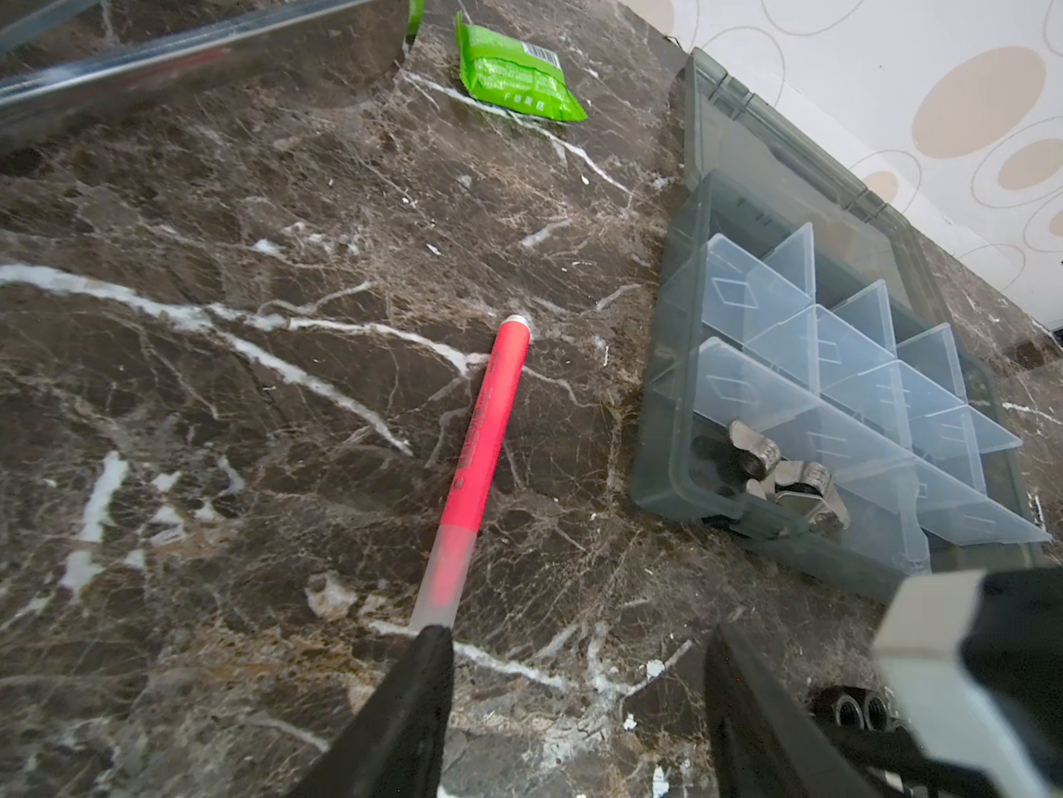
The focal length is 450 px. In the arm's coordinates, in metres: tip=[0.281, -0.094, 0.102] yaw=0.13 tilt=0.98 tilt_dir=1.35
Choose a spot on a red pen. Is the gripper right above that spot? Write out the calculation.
Red pen: at (478, 461)
Where the gripper would land: (459, 641)
Offset right in the image ≈ -0.002 m
Offset up in the image ≈ 0.063 m
Image right, in the arm's axes = (cos(yaw), sin(yaw)) = (cos(0.13), sin(0.13)) = (0.992, 0.130)
Image up, in the arm's axes = (-sin(yaw), cos(yaw)) = (-0.130, 0.992)
Move = offset right × image right + offset up × image up = -0.002 × (0.992, 0.130) + 0.063 × (-0.130, 0.992) = (-0.010, 0.062) m
New position = tip + move = (0.281, -0.094) + (-0.010, 0.062) = (0.271, -0.032) m
Length of the move = √((-0.010)² + 0.062²) = 0.063 m
Lined up (within 0.02 m)? 0.063 ≥ 0.02, so no
